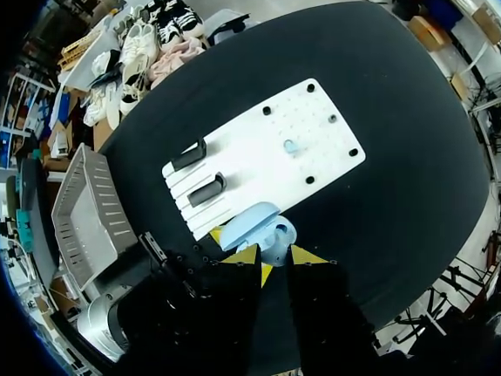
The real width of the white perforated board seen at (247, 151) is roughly 6.2 inches.
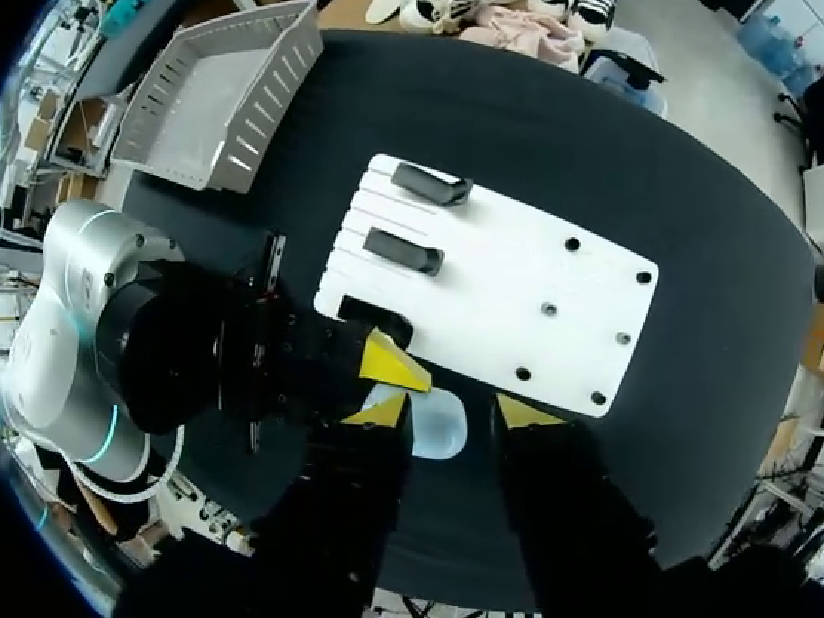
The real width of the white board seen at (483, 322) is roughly 6.2 inches.
